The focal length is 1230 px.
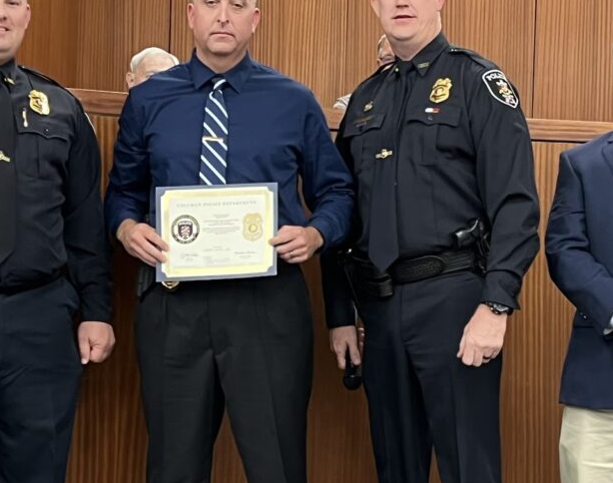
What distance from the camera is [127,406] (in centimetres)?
326

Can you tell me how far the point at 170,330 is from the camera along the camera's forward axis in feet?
9.50

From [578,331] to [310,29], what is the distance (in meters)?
3.61

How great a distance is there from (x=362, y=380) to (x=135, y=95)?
907 mm

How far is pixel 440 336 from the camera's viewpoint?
2859 millimetres

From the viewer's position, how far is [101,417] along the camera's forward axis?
3215 mm

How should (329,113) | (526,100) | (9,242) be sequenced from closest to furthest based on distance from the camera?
(9,242), (329,113), (526,100)

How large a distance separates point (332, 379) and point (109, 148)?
0.88 metres

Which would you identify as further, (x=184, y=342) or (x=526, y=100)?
(x=526, y=100)

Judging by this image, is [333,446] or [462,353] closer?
[462,353]

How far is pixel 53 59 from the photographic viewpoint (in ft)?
20.4

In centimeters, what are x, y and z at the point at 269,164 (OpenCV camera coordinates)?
(-9, -19, 297)

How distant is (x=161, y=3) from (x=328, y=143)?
3613 mm

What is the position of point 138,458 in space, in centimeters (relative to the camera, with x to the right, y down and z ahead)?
(-45, 58, 326)

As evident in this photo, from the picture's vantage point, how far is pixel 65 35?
6.35 meters

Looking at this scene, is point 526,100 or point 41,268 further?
point 526,100

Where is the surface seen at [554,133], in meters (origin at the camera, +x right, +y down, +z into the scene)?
(0.69, -0.30, 3.45)

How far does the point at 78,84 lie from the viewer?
21.2ft

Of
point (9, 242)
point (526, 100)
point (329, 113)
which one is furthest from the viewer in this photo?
point (526, 100)

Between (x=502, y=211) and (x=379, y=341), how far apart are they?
0.43m

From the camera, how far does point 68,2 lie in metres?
6.39

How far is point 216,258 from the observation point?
2.84m

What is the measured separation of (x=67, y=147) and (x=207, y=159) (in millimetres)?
329
